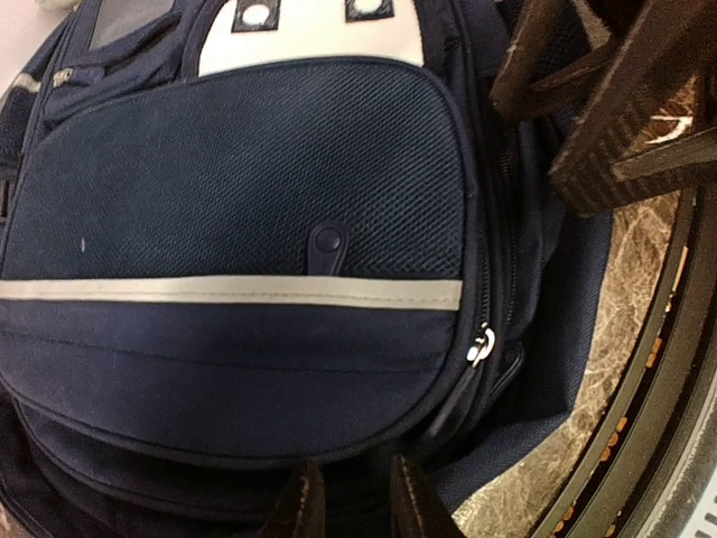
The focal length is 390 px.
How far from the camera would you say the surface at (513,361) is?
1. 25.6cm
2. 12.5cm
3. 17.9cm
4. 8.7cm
2. 12.5cm
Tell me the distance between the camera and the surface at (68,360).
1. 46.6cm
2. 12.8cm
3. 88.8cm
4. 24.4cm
2. 12.8cm
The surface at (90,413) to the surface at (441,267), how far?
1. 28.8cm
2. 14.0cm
2. 14.0cm
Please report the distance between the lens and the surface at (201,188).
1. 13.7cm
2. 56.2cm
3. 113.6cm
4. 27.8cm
1. 13.7cm
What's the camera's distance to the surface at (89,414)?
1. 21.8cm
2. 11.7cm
2. 11.7cm
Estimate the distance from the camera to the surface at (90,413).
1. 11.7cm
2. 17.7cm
1. 11.7cm
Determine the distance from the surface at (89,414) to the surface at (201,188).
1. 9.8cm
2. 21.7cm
1. 9.8cm
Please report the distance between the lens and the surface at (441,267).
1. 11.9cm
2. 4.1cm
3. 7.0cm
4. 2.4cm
1. 11.9cm
